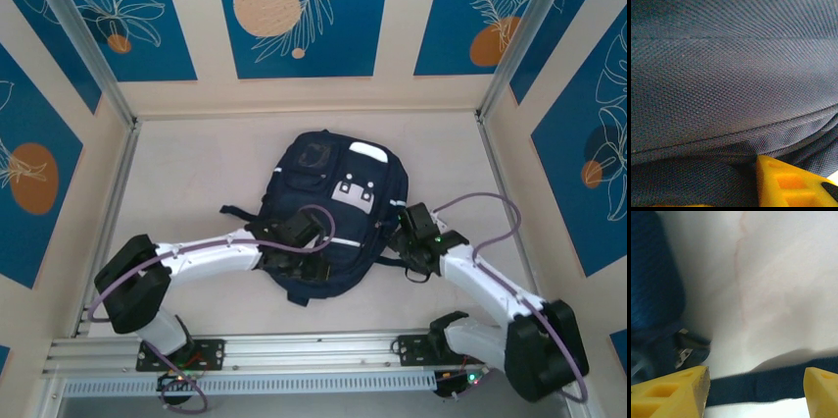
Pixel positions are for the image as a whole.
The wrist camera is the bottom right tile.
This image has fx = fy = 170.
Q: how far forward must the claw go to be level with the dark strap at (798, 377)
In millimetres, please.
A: 27 mm
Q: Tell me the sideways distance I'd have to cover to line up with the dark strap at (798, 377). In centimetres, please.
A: right 3.3 cm
